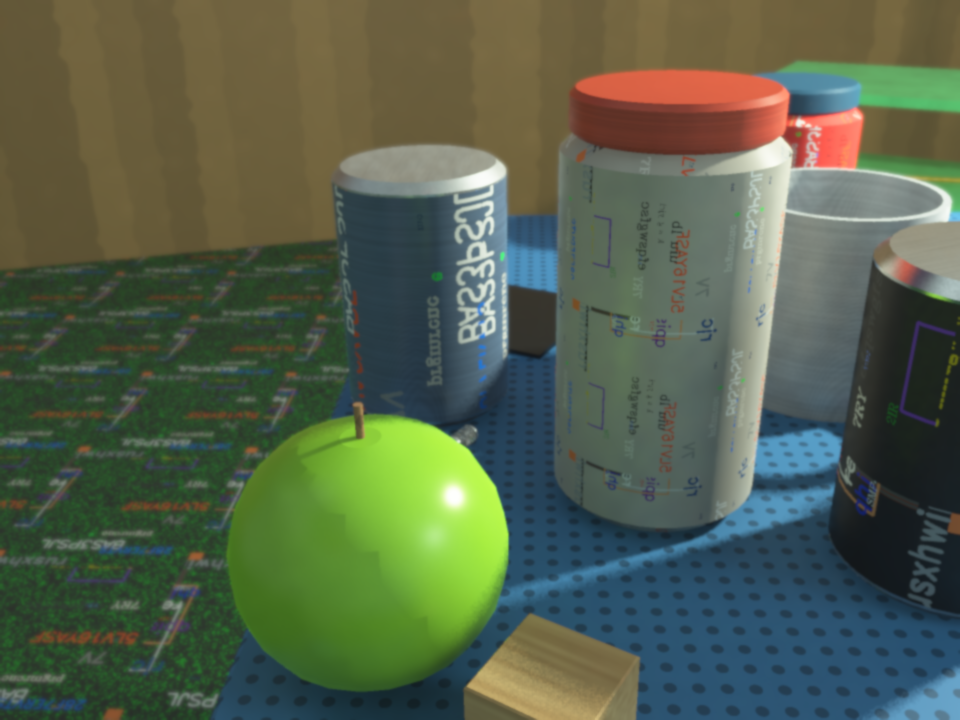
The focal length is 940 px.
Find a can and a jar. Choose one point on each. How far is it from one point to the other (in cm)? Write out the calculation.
Can: pixel (424, 280), depth ~ 37.9 cm
Jar: pixel (666, 291), depth ~ 29.4 cm
Offset in the image plane ~ 8.2 cm
Depth offset = 37.9 - 29.4 = 8.5 cm
Distance = sqrt(offset in the image plane**2 + depth offset**2) = sqrt(8.2**2 + 8.5**2) = 11.8 cm
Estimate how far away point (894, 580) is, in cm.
29.7
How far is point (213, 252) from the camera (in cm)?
339.6
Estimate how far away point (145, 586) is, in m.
1.695
